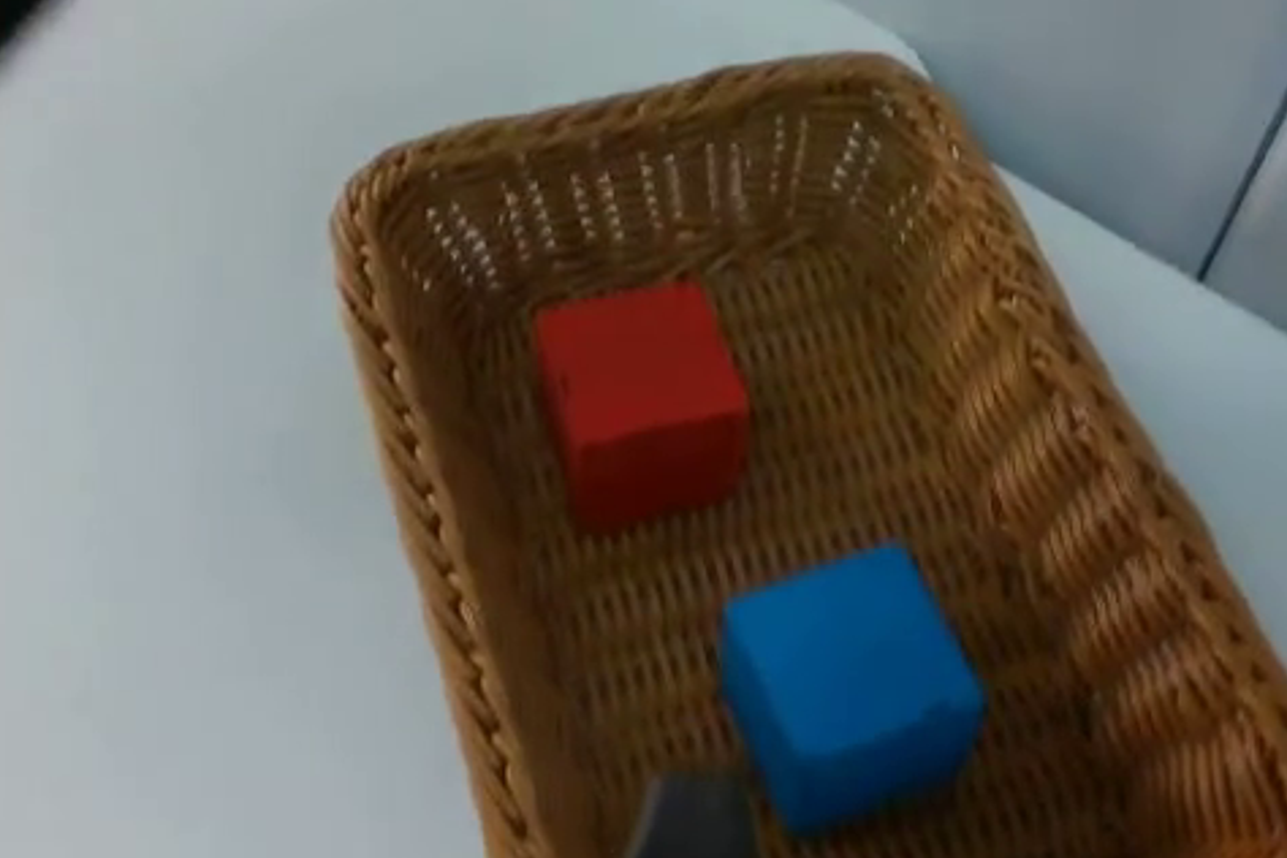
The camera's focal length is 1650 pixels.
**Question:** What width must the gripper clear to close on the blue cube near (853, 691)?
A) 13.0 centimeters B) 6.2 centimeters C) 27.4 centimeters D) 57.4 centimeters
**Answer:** B) 6.2 centimeters

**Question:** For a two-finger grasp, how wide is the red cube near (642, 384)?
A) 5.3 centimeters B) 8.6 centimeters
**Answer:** A) 5.3 centimeters

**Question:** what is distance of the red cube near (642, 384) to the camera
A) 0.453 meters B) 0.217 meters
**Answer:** A) 0.453 meters

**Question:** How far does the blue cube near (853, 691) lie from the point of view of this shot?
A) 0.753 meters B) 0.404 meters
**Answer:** B) 0.404 meters

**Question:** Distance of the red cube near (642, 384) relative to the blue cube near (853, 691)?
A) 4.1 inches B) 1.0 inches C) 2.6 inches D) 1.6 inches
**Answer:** A) 4.1 inches

